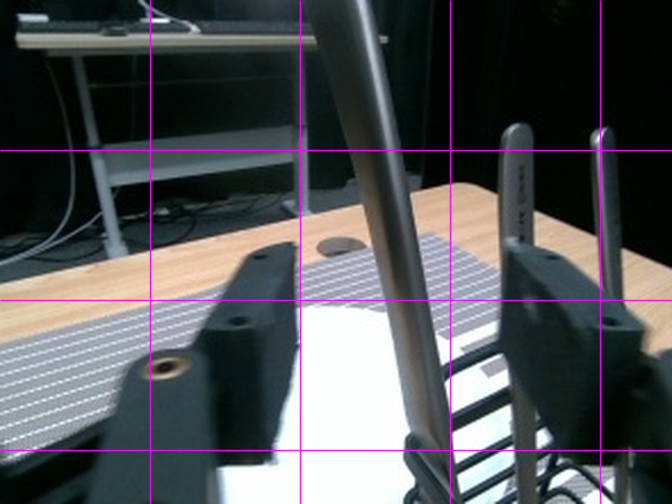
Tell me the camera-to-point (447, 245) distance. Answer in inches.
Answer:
19.5 inches.
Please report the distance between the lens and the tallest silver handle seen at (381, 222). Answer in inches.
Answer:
4.0 inches.
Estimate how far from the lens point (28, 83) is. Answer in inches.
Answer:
64.5 inches.
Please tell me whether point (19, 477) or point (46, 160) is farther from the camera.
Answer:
Point (46, 160).
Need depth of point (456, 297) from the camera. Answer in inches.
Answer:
16.2 inches.
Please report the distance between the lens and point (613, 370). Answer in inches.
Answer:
2.8 inches.
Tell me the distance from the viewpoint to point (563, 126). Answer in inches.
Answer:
53.0 inches.
